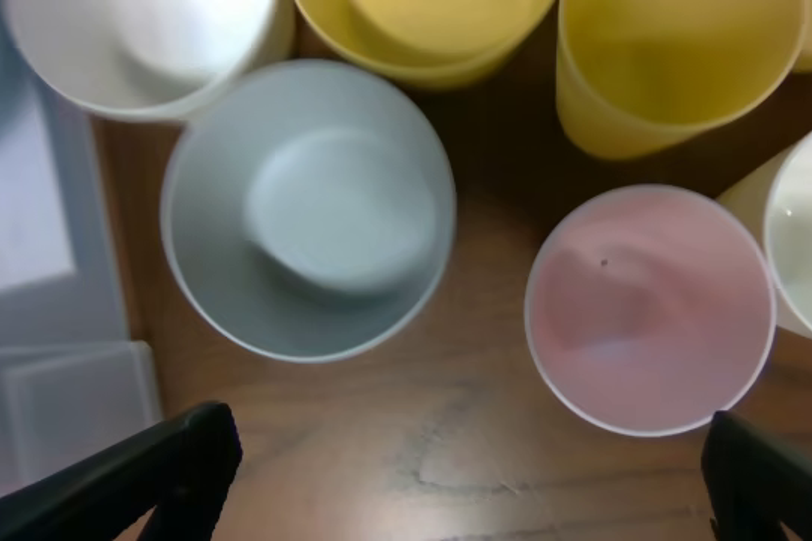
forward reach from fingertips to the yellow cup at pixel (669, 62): 17.7 cm
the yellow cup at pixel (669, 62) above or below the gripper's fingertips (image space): Above
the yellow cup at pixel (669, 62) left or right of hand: Right
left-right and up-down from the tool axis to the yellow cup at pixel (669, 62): Right 9.6 cm, then up 6.5 cm
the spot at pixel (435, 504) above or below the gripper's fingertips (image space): Below
